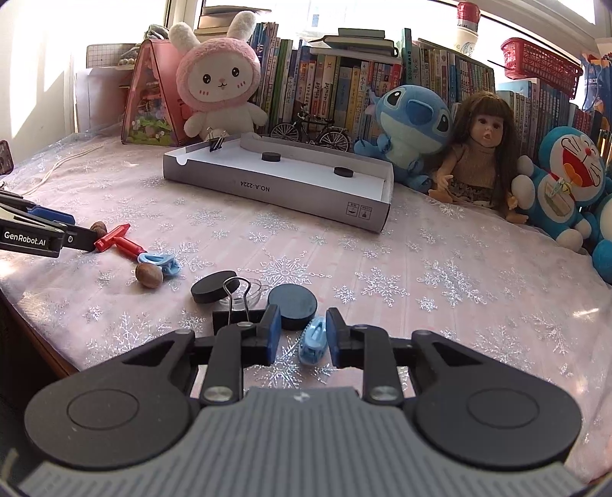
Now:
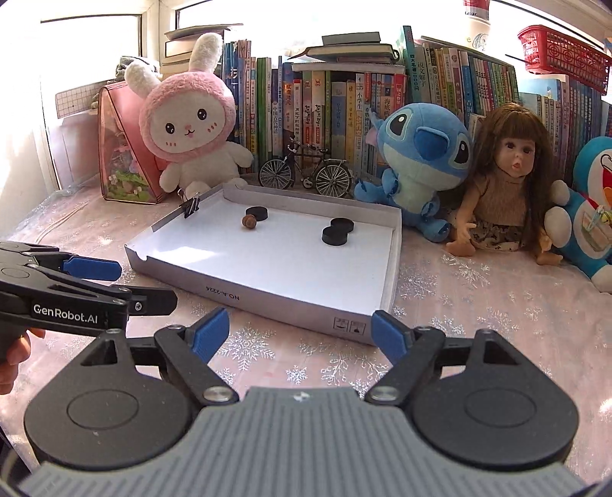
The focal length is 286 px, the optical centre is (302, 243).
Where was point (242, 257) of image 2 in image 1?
hidden
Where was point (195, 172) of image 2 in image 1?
[217, 122]
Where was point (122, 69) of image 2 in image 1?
[153, 34]
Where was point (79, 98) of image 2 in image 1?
[108, 54]
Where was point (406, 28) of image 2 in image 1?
[406, 30]
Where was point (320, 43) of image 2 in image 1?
[336, 33]
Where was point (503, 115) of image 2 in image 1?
[477, 97]
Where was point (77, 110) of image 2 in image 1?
[104, 64]
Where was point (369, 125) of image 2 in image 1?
[368, 103]
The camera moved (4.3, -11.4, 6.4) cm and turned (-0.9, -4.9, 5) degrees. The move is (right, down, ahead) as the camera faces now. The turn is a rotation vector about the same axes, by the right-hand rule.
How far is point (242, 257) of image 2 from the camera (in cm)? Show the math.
In image 1: hidden, so can't triangulate
Depth by eye ≈ 33.9 cm
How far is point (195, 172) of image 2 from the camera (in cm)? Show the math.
In image 1: (217, 122)
Lens distortion: too large to triangulate
Depth by eye ≈ 46.0 cm
